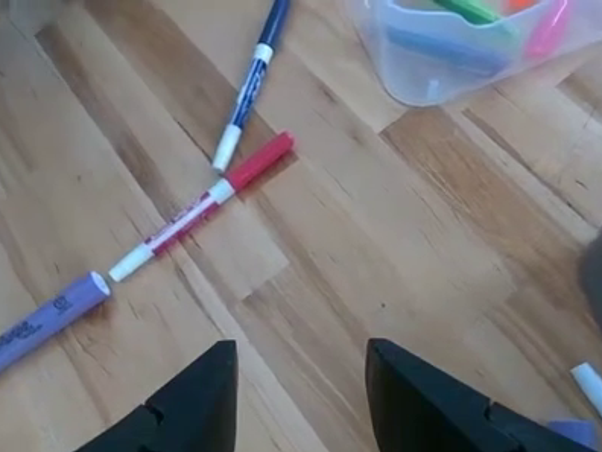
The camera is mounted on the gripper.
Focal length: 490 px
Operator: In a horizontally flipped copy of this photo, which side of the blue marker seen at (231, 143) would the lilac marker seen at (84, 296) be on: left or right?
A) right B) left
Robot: A
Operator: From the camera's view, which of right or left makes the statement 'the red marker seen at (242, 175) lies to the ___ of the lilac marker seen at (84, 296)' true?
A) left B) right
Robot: B
